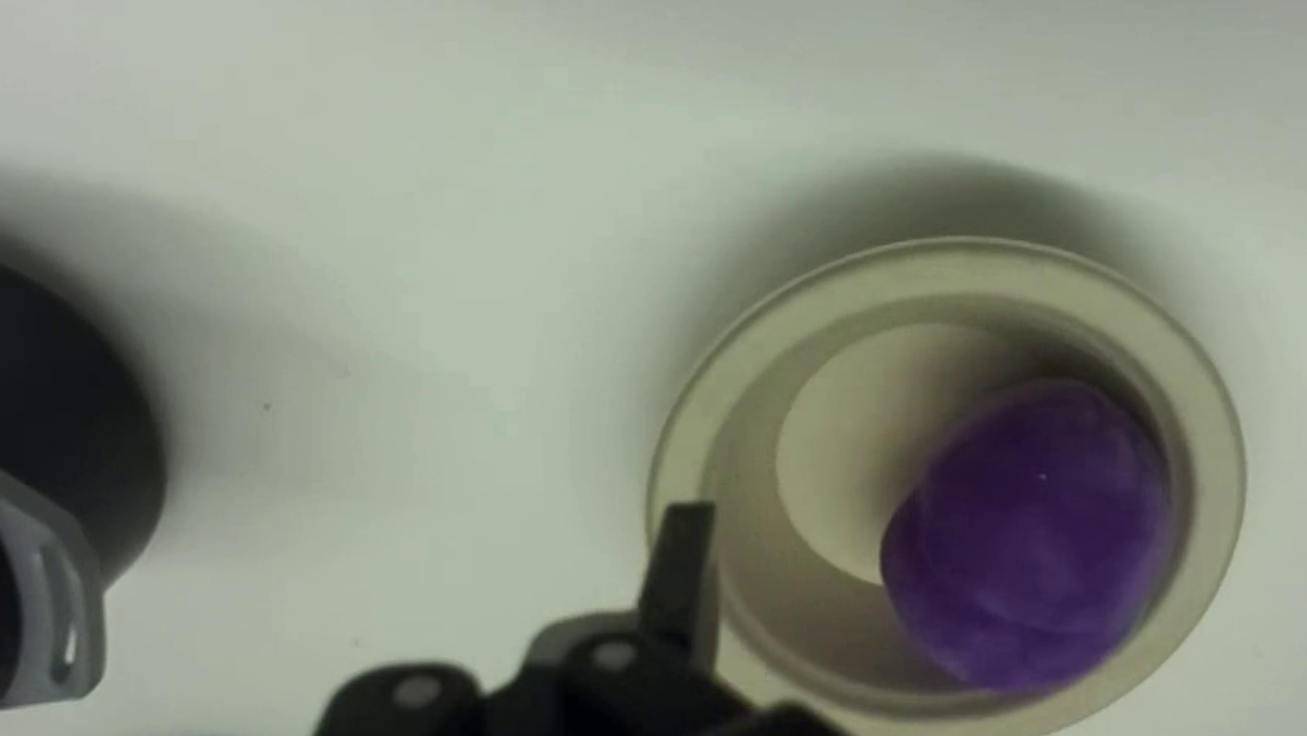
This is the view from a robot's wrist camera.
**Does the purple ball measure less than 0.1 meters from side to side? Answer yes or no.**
yes

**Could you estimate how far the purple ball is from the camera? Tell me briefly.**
It's roughly 0.276 meters from the lens.

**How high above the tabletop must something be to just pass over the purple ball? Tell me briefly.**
It reaches 0.066 meters.

